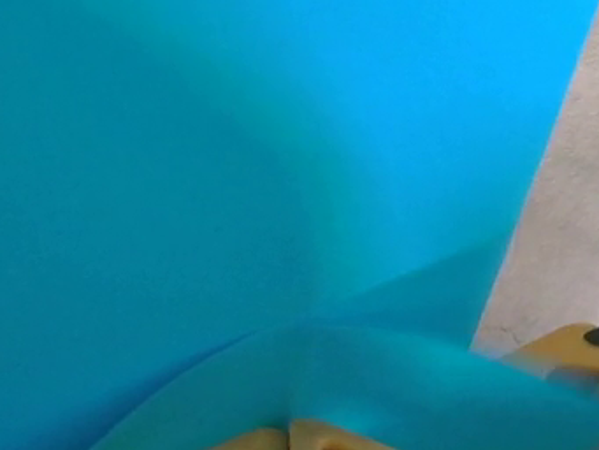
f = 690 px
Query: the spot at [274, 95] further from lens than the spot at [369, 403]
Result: no
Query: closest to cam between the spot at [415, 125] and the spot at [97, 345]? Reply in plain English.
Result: Pretty sure it's the spot at [97, 345].
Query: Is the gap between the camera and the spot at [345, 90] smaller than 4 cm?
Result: no
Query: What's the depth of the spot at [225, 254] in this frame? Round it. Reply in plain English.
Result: About 7 cm.
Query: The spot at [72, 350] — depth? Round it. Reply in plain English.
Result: 6 cm from the camera.
